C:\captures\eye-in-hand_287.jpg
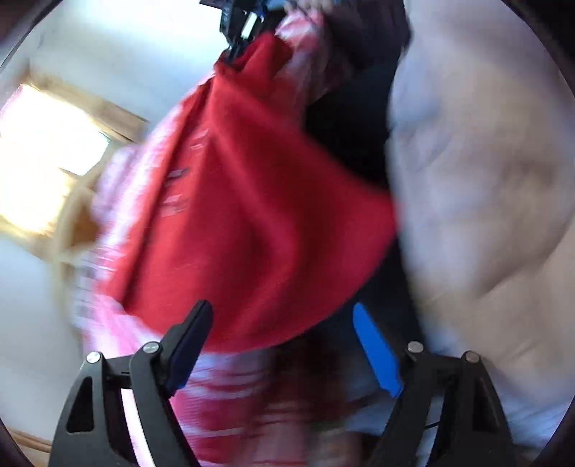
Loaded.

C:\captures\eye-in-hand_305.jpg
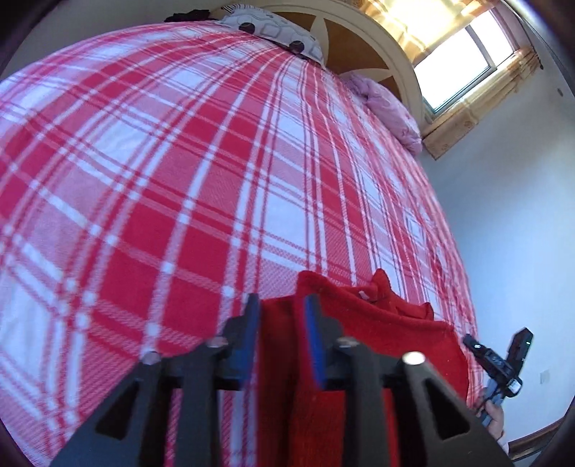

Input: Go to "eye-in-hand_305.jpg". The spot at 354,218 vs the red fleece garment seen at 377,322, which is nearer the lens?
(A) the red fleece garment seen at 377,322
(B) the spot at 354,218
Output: A
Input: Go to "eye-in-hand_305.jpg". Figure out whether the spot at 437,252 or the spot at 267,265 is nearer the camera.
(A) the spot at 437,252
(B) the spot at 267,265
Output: B
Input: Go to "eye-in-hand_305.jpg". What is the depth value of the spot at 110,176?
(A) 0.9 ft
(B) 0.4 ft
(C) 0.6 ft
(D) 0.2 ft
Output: B
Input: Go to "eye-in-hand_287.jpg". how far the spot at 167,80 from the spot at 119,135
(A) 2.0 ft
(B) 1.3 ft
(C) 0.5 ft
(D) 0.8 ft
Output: A
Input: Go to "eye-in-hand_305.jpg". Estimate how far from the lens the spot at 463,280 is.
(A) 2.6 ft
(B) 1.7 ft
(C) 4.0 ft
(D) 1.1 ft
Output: B
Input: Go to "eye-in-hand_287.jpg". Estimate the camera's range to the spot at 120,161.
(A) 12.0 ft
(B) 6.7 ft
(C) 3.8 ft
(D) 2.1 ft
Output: C
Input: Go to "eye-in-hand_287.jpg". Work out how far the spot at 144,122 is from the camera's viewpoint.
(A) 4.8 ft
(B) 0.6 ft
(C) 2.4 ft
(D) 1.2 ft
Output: A
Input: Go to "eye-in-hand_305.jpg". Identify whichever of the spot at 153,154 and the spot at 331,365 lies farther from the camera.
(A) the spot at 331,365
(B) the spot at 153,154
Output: B
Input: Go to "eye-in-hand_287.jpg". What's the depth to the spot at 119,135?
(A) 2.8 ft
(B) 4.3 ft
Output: B
